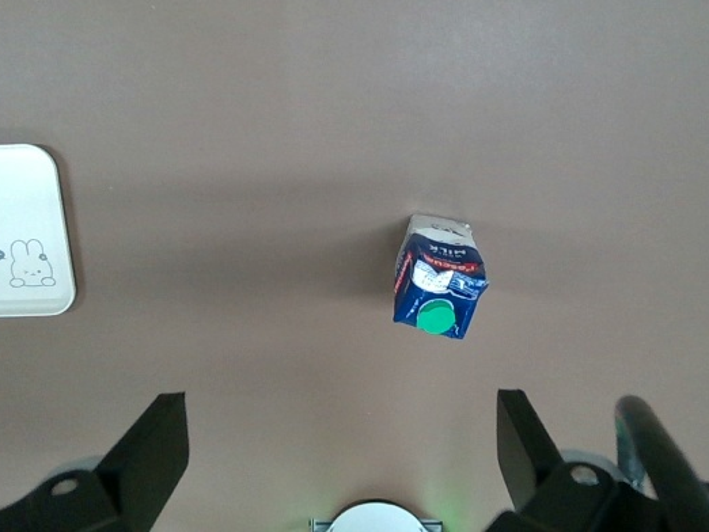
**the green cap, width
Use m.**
0.034 meters.

